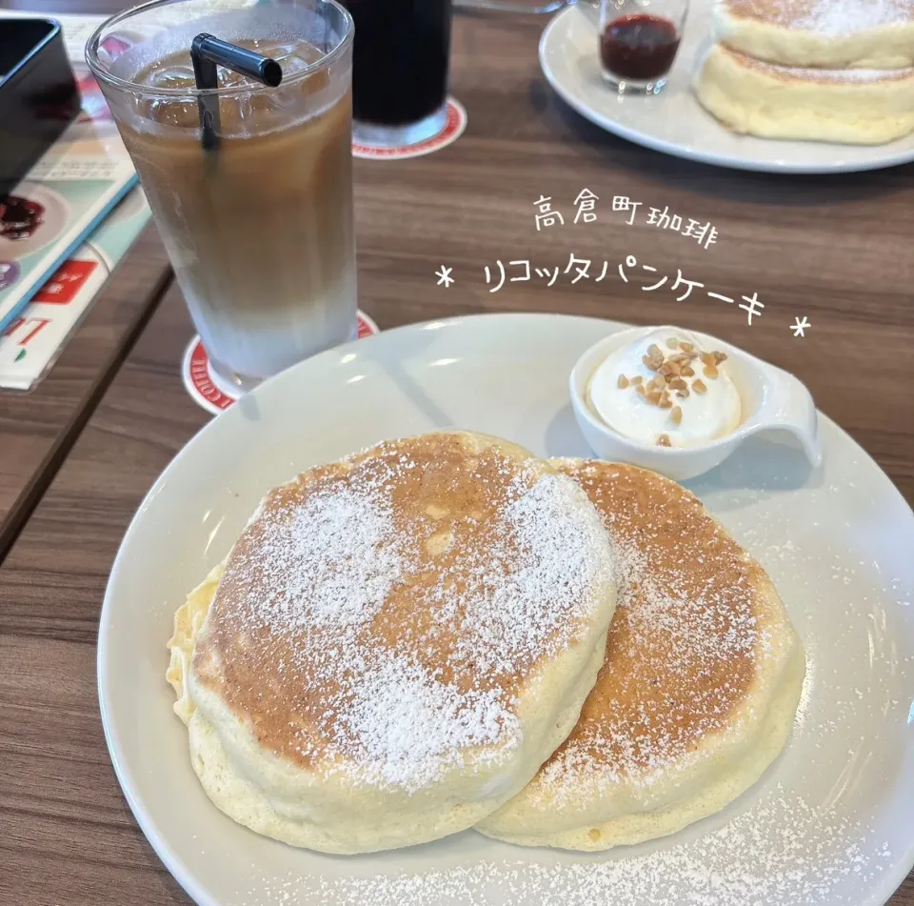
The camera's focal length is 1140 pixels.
**Question:** Need depth of the paper coaster near column 213, row 384 from the camera.
1: 816 millimeters
2: 457 millimeters
**Answer:** 2

**Question:** Need depth of the whipped cream from the camera.
1: 668 millimeters
2: 406 millimeters
3: 247 millimeters
4: 150 millimeters
**Answer:** 2

**Question:** Need depth of the spot at pixel column 242, row 135 from the camera.
1: 100 millimeters
2: 370 millimeters
3: 711 millimeters
4: 193 millimeters
**Answer:** 2

**Question:** Need depth of the ricotta pancake near column 392, row 645 from the camera.
1: 158 millimeters
2: 717 millimeters
3: 1529 millimeters
4: 336 millimeters
**Answer:** 4

**Question:** Need depth of the second pancake near column 666, row 680 from the camera.
1: 2001 millimeters
2: 614 millimeters
3: 340 millimeters
4: 1108 millimeters
**Answer:** 3

**Question:** Need depth of the black straw from the camera.
1: 182 millimeters
2: 358 millimeters
3: 707 millimeters
4: 92 millimeters
**Answer:** 2

**Question:** Give an estimate of the distance between the paper coaster near column 213, row 384 and the whipped cream near column 665, row 392.
1: 276 millimeters
2: 179 millimeters
**Answer:** 2

**Question:** depth of the spot at pixel column 275, row 566
1: 364 millimeters
2: 786 millimeters
**Answer:** 1

